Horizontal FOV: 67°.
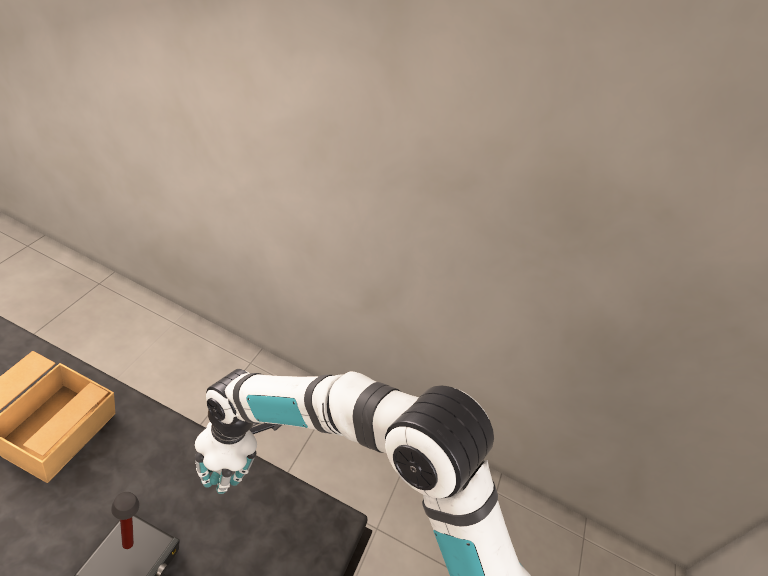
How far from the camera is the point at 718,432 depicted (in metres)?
1.984

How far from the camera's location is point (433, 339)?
7.322 feet

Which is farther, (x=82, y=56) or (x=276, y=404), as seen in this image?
(x=82, y=56)

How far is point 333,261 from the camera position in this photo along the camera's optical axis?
2194mm

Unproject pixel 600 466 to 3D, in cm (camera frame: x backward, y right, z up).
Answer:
(-228.8, 85.0, -70.1)

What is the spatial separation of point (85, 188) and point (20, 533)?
1641 mm

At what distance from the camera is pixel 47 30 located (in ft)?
6.795

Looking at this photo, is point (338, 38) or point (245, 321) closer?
point (338, 38)

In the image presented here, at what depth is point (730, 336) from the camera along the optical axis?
1764 mm

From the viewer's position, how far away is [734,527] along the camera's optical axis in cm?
220.8

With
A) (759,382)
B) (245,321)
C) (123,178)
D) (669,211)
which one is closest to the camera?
(669,211)

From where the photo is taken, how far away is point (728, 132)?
1.450 metres

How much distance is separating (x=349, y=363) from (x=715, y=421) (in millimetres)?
1378

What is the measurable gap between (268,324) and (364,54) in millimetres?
1283

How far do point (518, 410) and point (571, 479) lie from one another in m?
0.408

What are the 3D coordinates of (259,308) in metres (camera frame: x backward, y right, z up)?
(-2.511, -0.536, -0.088)

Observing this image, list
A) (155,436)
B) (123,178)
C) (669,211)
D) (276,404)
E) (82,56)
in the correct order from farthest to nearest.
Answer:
(123,178)
(82,56)
(669,211)
(155,436)
(276,404)

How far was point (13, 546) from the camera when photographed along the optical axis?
4.011 ft

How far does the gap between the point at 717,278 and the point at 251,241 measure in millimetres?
1613

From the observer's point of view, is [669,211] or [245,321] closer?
[669,211]

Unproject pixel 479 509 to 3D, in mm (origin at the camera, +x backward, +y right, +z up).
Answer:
(-648, 106, -246)

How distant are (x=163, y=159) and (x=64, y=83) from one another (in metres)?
0.455

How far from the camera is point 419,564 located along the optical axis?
2.161m
